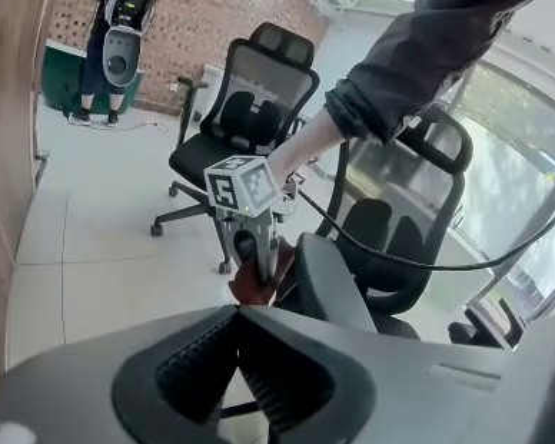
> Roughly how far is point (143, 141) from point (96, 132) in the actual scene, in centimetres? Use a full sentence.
Taking depth into account, point (143, 141) and point (96, 132) are 43.1 centimetres apart.
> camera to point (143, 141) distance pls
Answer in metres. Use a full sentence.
In this image, the depth of point (143, 141) is roughly 1.607 metres.
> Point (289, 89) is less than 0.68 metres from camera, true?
No
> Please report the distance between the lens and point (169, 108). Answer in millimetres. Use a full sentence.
Point (169, 108) appears at a camera distance of 2467 millimetres.
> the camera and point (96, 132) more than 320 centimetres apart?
No
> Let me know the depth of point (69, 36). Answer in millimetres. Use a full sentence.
From the lens, point (69, 36) is about 1109 millimetres away.
